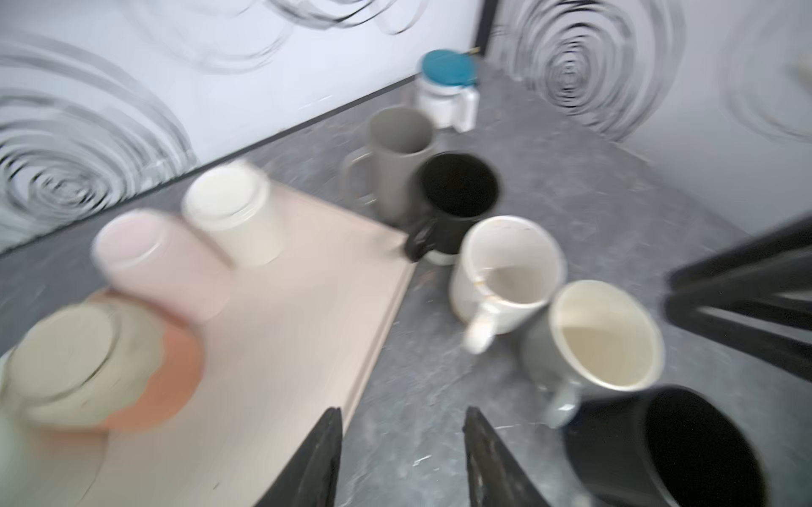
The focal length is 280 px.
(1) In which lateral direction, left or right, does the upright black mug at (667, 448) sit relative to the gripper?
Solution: Pretty sure it's right.
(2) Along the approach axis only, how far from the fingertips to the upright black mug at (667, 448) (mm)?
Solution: Approximately 81 mm.
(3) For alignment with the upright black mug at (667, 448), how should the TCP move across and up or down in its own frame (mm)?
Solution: The gripper should go 223 mm right and 152 mm down.
